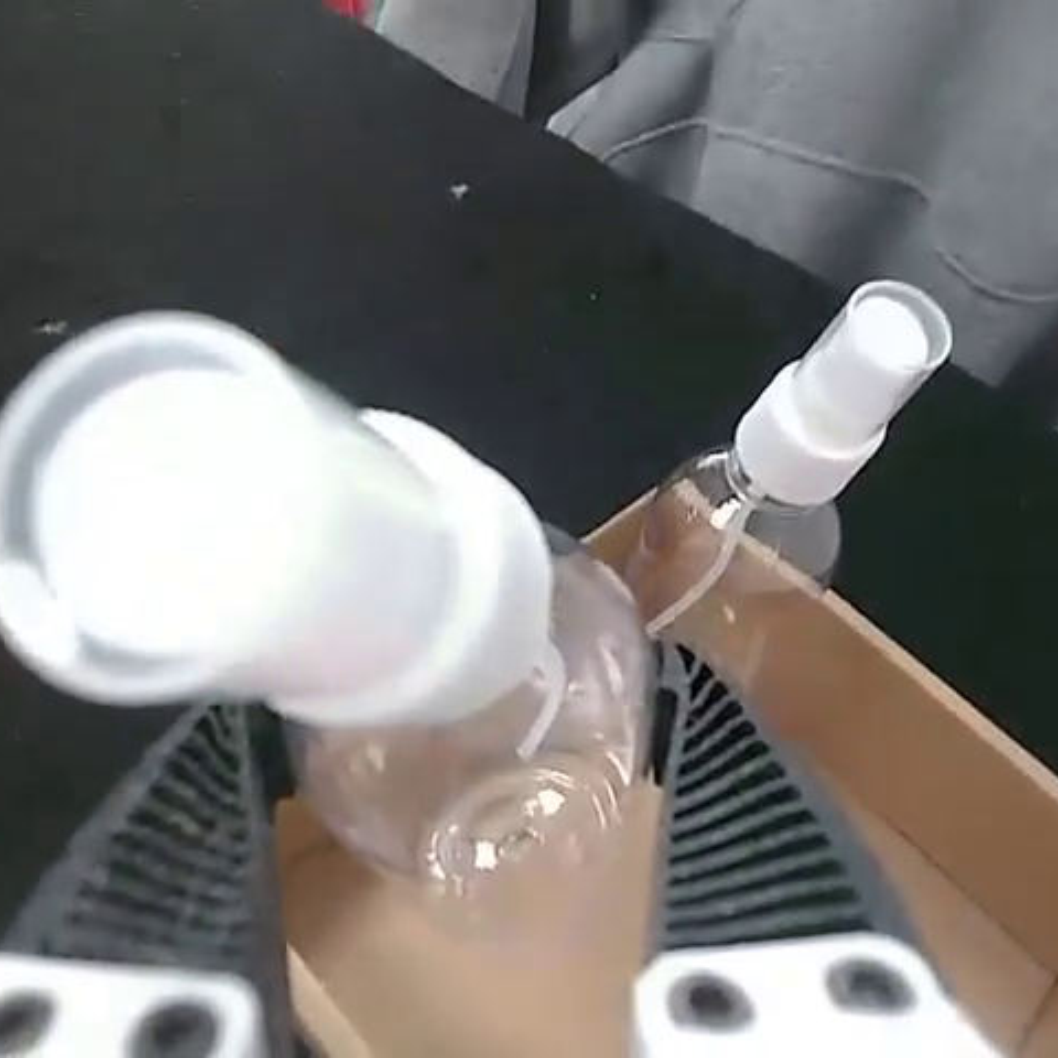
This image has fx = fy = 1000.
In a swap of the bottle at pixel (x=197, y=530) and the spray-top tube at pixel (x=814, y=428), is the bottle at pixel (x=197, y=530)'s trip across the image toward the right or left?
right

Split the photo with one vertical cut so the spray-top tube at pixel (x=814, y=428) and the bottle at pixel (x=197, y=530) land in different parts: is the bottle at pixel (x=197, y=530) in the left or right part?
left

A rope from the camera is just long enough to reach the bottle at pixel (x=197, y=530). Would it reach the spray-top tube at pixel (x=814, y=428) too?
no

